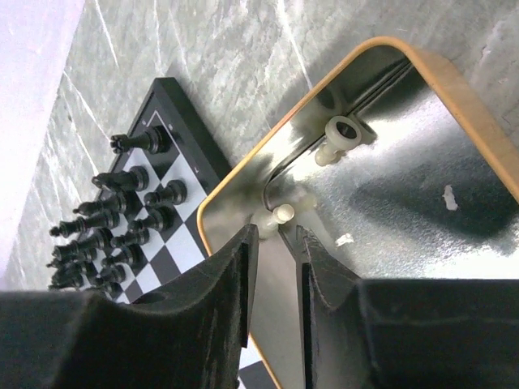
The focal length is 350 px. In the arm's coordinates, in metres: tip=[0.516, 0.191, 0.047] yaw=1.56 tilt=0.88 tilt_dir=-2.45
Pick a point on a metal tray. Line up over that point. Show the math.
Metal tray: pixel (366, 200)
Going straight down, the gripper lands at: (321, 217)
Gap right in the picture ≈ 0.023 m
Gap up in the picture ≈ 0.012 m
Picture right, in the arm's axes = (cos(yaw), sin(yaw)) = (cos(1.56), sin(1.56)) = (0.011, 1.000)
Picture up, in the arm's axes = (-sin(yaw), cos(yaw)) = (-1.000, 0.011)
Move = gap right × picture right + gap up × picture up = 0.023 × (0.011, 1.000) + 0.012 × (-1.000, 0.011) = (-0.012, 0.023) m
Goal = tip + move = (0.516, 0.191) + (-0.012, 0.023) = (0.504, 0.214) m
Distance to move = √((-0.012)² + 0.023²) = 0.026 m
Already lined up (within 0.02 m)? 0.026 ≥ 0.02, so no
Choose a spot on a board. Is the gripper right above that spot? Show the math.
Board: pixel (194, 164)
Going straight down, the gripper lands at: (321, 217)
Gap right in the picture ≈ -0.078 m
Gap up in the picture ≈ 0.021 m
Picture right, in the arm's axes = (cos(yaw), sin(yaw)) = (cos(1.56), sin(1.56)) = (0.011, 1.000)
Picture up, in the arm's axes = (-sin(yaw), cos(yaw)) = (-1.000, 0.011)
Move = gap right × picture right + gap up × picture up = -0.078 × (0.011, 1.000) + 0.021 × (-1.000, 0.011) = (-0.022, -0.078) m
Goal = tip + move = (0.516, 0.191) + (-0.022, -0.078) = (0.494, 0.113) m
Distance to move = √((-0.022)² + (-0.078)²) = 0.081 m
Lined up (within 0.02 m)? 0.081 ≥ 0.02, so no
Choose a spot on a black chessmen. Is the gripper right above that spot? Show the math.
Black chessmen: pixel (153, 141)
Going straight down, the gripper lands at: (321, 217)
Gap right in the picture ≈ -0.106 m
Gap up in the picture ≈ 0.034 m
Picture right, in the arm's axes = (cos(yaw), sin(yaw)) = (cos(1.56), sin(1.56)) = (0.011, 1.000)
Picture up, in the arm's axes = (-sin(yaw), cos(yaw)) = (-1.000, 0.011)
Move = gap right × picture right + gap up × picture up = -0.106 × (0.011, 1.000) + 0.034 × (-1.000, 0.011) = (-0.035, -0.106) m
Goal = tip + move = (0.516, 0.191) + (-0.035, -0.106) = (0.481, 0.085) m
Distance to move = √((-0.035)² + (-0.106)²) = 0.112 m
Lined up (within 0.02 m)? 0.112 ≥ 0.02, so no
